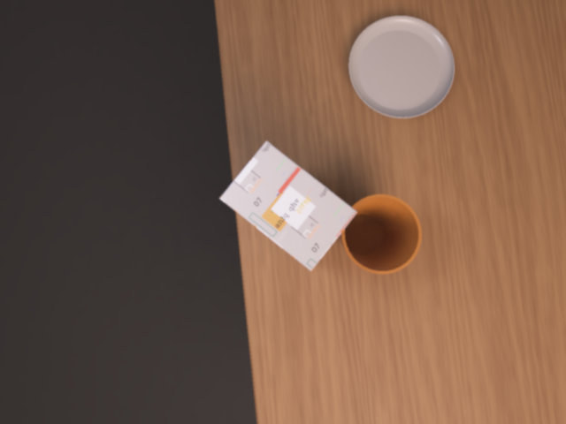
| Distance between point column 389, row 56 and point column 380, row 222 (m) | 0.232 meters |
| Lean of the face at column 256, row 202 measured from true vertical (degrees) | 90° |
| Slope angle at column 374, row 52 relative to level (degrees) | 0° |
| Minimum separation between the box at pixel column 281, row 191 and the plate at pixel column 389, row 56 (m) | 0.154 meters |
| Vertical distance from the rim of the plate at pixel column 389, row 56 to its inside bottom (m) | 0.010 meters |
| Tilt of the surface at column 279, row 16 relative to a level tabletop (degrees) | 0° |
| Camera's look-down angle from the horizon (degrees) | 86° |
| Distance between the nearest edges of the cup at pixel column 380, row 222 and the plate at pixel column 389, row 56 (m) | 0.130 meters |
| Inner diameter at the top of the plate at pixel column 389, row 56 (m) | 0.141 meters |
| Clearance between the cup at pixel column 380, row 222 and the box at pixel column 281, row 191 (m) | 0.004 meters |
